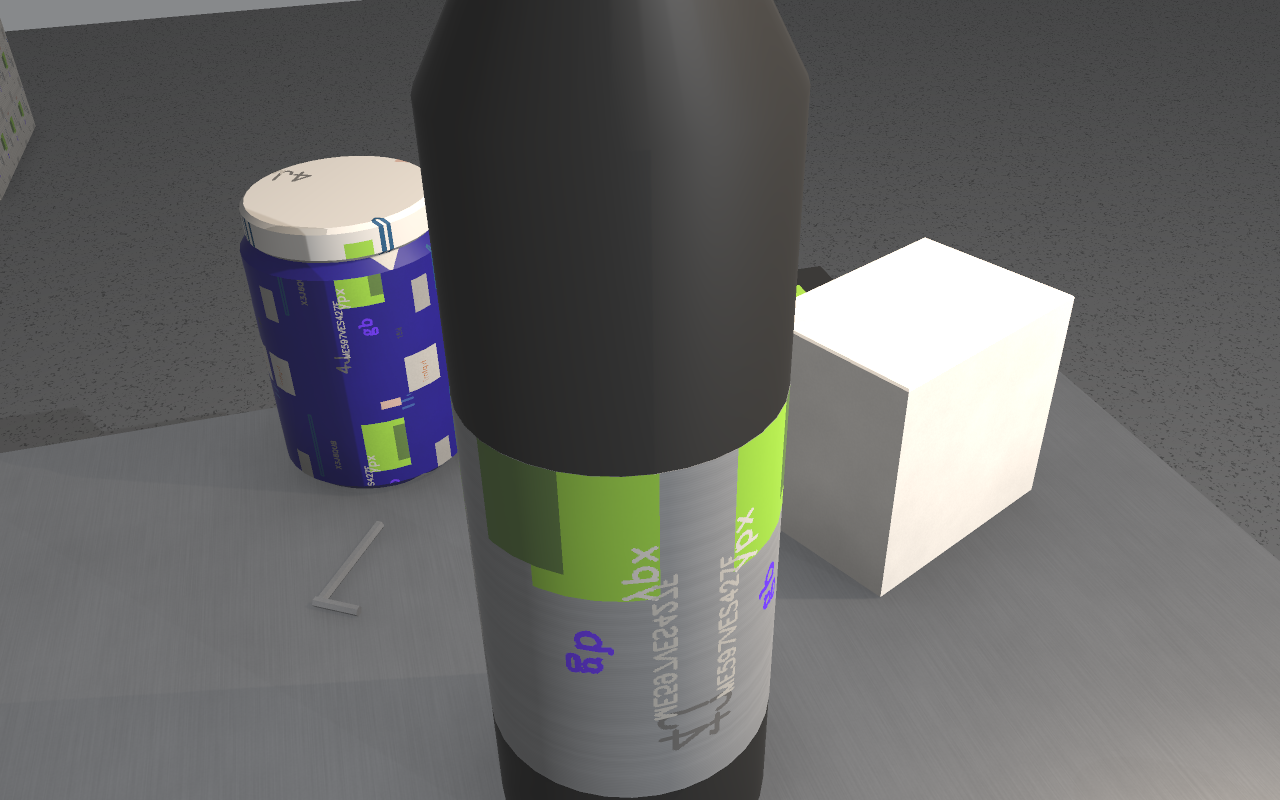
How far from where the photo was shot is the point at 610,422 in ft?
0.806

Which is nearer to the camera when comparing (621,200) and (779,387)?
(621,200)

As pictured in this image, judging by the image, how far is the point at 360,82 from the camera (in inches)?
141.15

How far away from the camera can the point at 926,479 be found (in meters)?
0.422

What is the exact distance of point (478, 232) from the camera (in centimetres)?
23.1

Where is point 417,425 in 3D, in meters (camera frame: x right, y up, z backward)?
(-0.098, -0.011, -0.488)

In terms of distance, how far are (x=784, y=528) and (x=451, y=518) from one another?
0.144 metres

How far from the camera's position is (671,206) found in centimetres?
21.9

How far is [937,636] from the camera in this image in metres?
0.422

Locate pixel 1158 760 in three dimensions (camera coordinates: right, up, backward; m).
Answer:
(0.174, -0.121, -0.373)

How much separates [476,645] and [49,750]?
0.490 ft

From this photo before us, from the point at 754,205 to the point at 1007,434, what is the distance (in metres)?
0.262

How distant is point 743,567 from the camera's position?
286 millimetres

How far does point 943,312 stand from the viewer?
1.412 ft

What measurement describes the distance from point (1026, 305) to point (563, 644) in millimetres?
246

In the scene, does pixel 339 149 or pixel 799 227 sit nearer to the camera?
pixel 799 227

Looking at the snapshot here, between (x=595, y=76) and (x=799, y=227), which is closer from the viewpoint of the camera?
(x=595, y=76)

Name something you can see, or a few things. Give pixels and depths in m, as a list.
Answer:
- jar (350,318): 0.449 m
- box (915,406): 0.393 m
